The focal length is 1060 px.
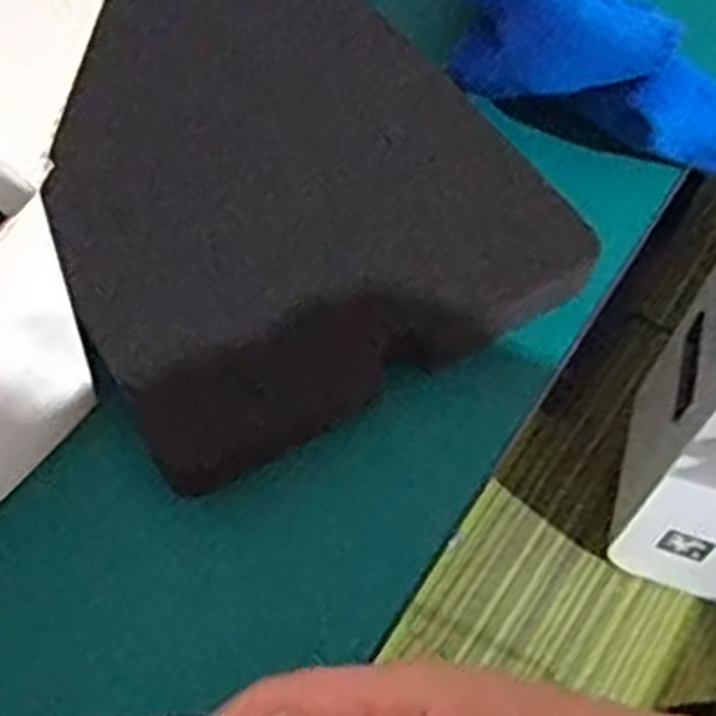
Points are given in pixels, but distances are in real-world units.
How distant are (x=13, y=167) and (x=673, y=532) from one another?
2.986 feet

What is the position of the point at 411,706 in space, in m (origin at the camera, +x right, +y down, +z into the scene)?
(0.013, 0.089, 0.278)

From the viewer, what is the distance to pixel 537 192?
44.8 centimetres

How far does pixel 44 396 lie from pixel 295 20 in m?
0.23

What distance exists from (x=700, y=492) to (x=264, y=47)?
688mm

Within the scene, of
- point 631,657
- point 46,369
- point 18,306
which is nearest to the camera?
point 18,306

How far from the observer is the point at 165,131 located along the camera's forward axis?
456 millimetres

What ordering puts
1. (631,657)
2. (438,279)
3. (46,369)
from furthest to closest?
(631,657) > (438,279) > (46,369)

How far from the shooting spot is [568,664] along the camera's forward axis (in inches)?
44.12

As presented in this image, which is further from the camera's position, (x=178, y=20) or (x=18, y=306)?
(x=178, y=20)

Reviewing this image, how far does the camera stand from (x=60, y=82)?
30.7cm

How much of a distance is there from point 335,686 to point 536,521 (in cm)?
94.3

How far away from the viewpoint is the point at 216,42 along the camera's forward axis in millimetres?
479

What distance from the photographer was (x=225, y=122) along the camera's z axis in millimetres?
461

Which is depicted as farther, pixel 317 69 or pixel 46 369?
pixel 317 69

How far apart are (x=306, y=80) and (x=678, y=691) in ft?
2.90

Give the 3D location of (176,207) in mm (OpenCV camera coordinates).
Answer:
(-77, -64, 441)

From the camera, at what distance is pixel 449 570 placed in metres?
1.16

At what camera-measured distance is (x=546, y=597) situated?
116.0 cm

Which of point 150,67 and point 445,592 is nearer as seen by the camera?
point 150,67

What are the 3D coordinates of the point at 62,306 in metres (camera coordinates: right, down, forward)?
(-0.099, -0.017, 0.349)

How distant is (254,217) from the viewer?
44.4 centimetres

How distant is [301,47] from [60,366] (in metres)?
0.20
